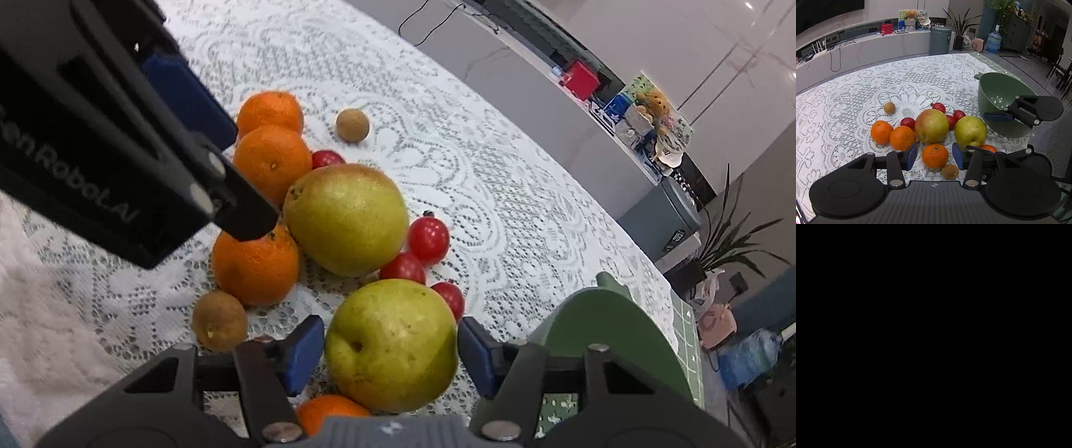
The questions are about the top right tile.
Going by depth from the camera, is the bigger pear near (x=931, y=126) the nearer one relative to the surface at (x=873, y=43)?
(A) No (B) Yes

B

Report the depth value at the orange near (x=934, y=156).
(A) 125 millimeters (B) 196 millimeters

B

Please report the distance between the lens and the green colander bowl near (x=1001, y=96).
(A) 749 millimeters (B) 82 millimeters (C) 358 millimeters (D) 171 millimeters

C

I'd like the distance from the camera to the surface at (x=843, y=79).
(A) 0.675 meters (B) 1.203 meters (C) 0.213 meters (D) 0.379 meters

D

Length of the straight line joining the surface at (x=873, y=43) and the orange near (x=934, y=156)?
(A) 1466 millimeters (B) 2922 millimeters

A

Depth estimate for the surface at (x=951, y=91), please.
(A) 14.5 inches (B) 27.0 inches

A

